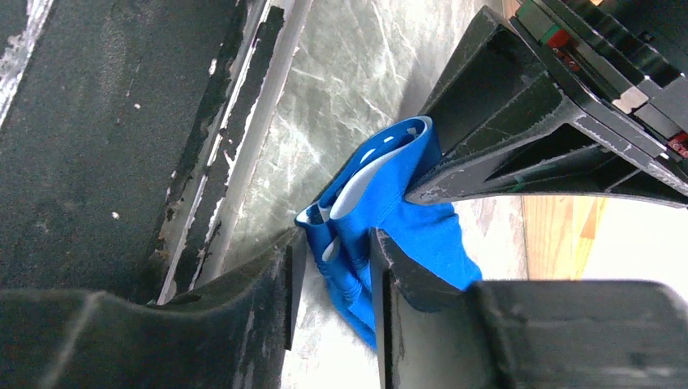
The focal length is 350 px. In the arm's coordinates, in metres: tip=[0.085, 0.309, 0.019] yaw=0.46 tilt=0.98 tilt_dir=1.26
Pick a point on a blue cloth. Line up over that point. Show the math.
Blue cloth: pixel (362, 203)
Spot straight below the gripper: (336, 236)
Gap right in the image ≈ 0.009 m
Gap up in the image ≈ 0.014 m
Image right, in the arm's axes = (cos(yaw), sin(yaw)) = (cos(0.46), sin(0.46)) = (0.896, 0.444)
Image up, in the arm's axes = (-sin(yaw), cos(yaw)) = (-0.444, 0.896)
Move = gap right × image right + gap up × image up = 0.009 × (0.896, 0.444) + 0.014 × (-0.444, 0.896) = (0.002, 0.017) m
Target = tip + move = (0.085, 0.309) + (0.002, 0.017) = (0.087, 0.326) m
Length of the move = √(0.002² + 0.017²) = 0.017 m
Lined up to begin with (within 0.02 m)? 0.017 < 0.02, so yes
